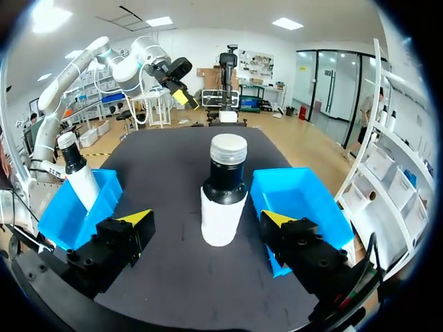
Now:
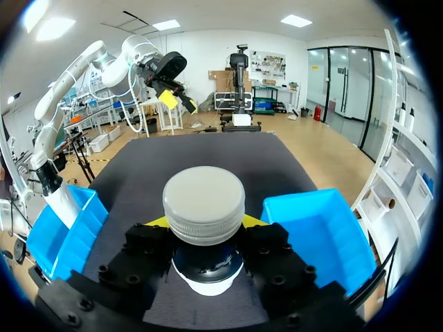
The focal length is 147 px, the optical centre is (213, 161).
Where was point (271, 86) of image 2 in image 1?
[258, 85]
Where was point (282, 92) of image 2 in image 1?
[268, 91]
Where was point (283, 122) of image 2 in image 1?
[268, 119]
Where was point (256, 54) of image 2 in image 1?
[245, 54]
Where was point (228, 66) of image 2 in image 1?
[217, 64]
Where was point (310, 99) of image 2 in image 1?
[296, 99]
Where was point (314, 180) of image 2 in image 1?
hidden
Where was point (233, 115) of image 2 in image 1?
[220, 112]
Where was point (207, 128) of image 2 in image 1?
[194, 124]
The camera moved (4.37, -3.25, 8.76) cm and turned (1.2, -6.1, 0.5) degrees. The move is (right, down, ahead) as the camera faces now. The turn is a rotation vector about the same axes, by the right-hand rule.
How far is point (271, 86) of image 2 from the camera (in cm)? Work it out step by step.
Same point in image 1: (258, 85)
Lens distortion: too large to triangulate
Depth ≈ 360.7 cm
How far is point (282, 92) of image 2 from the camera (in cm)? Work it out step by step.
Same point in image 1: (268, 91)
Lens distortion: too large to triangulate
Depth ≈ 379.6 cm
